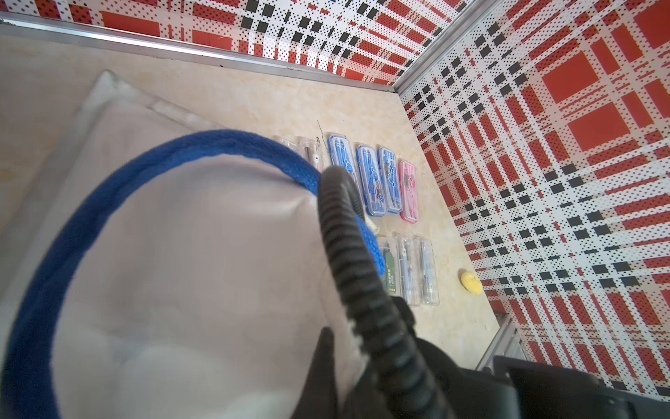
the depth at the spot at pixel (152, 68)? Use metres. Roughly is fine. Format: JSON

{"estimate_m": 0.36}

the depth at the spot at pixel (478, 281)? Use metres. Roughly is fine. Format: JSON

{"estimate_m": 0.61}

the depth at the spot at pixel (598, 51)? Use metres. Roughly is fine. Format: JSON

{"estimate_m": 0.48}

the depth at the spot at pixel (613, 67)? Use metres. Roughly is fine. Format: JSON

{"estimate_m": 0.46}

